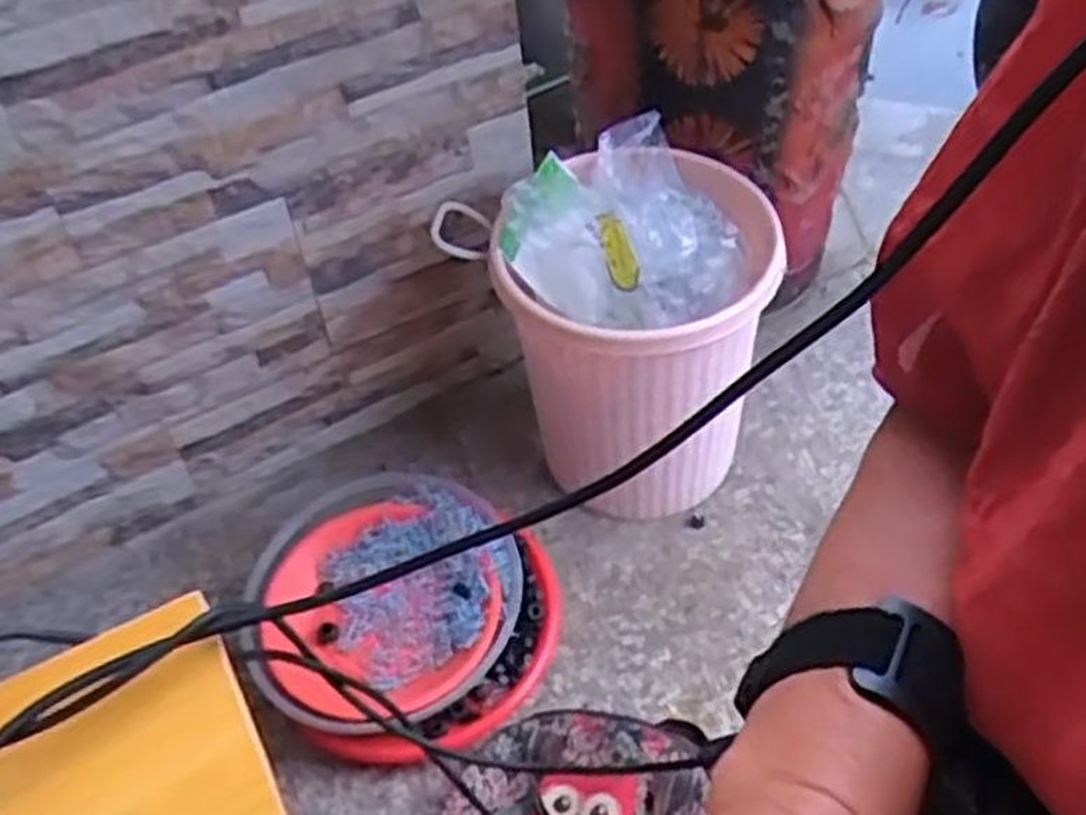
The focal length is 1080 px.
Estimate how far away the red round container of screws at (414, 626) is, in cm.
95.7
